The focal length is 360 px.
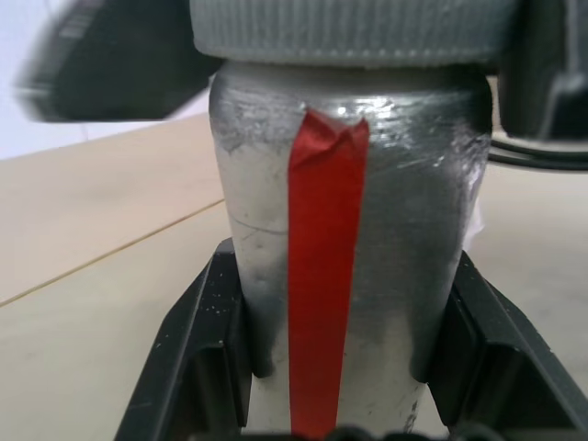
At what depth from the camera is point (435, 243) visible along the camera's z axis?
0.056 m

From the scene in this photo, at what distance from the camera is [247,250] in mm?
60

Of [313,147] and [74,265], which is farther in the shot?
[74,265]

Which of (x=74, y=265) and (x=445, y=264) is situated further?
(x=74, y=265)

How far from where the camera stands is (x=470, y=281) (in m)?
0.069

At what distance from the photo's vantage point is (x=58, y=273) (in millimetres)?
257

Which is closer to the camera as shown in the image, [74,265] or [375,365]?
[375,365]

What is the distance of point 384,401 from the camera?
7.0 cm

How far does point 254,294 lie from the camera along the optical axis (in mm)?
64

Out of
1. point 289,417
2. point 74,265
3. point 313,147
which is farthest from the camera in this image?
point 74,265

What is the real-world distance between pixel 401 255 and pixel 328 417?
0.038 meters

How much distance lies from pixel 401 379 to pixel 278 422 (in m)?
0.029

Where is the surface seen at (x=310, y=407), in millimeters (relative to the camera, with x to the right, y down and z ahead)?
(3, 36, 69)

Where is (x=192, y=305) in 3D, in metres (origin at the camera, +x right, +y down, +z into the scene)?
(-0.019, 0.016, 0.066)

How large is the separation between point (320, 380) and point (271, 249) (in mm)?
27

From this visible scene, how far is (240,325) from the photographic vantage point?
64 millimetres

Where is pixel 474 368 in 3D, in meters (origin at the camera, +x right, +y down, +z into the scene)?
(0.030, 0.025, 0.060)

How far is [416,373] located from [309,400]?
21mm

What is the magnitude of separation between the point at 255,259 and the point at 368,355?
0.026 m

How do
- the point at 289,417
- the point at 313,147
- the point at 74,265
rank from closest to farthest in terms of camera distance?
the point at 313,147, the point at 289,417, the point at 74,265

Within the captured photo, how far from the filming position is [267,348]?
0.069 metres

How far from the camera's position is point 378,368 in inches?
2.54
